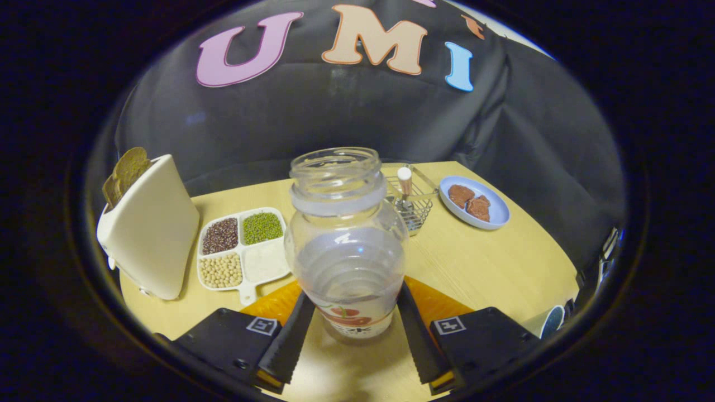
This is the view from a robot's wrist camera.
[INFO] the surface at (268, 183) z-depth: 36.4 cm
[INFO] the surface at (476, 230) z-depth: 33.2 cm
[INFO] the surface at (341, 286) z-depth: 7.6 cm
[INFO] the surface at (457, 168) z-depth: 58.7 cm
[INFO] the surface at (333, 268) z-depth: 7.5 cm
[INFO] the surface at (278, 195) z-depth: 33.7 cm
